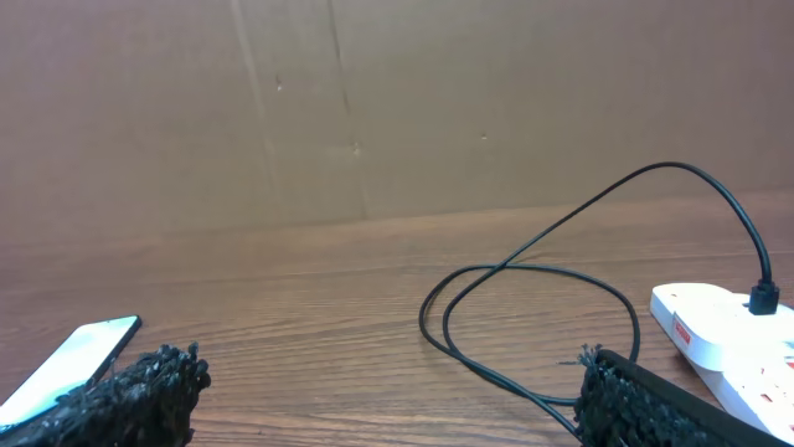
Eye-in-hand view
[request] State whether the connector appears left or right of the gripper.
A. right B. left
[reply] A
[request] State whether the power strip appears left or right of the gripper.
A. left B. right
[reply] B
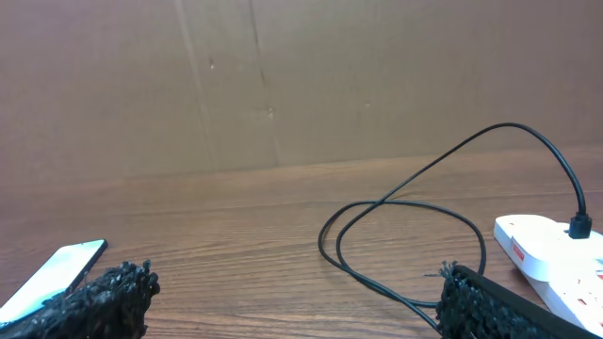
[request] State whether the connector appears left or right of the gripper.
A. left B. right
[reply] B
[request] State whether the power strip appears left or right of the gripper.
A. left B. right
[reply] B
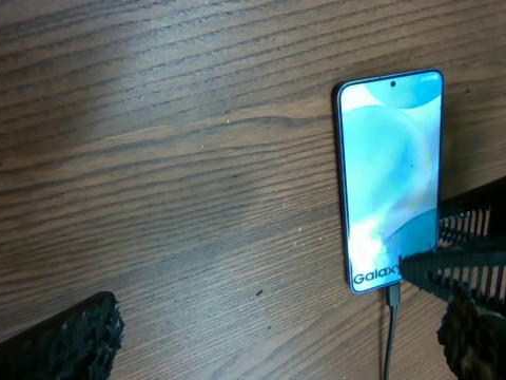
[request] State whether the phone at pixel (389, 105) appears left or right of the gripper.
A. left B. right
[reply] B
